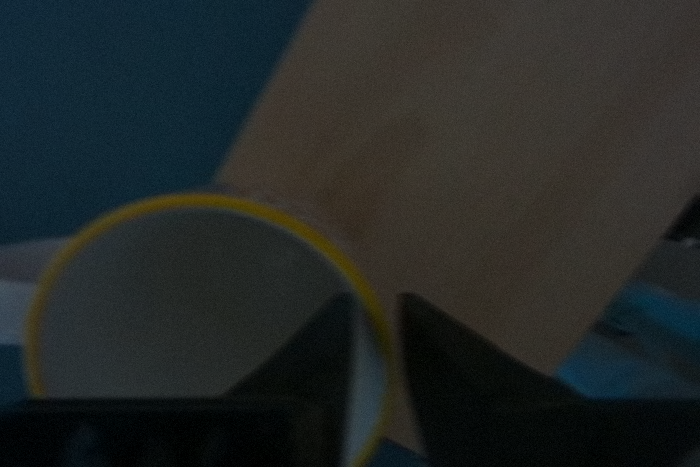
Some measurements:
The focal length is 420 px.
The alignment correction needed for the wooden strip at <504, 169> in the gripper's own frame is 6 centimetres to the right and 2 centimetres up.
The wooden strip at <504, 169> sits 19 centimetres from the camera.
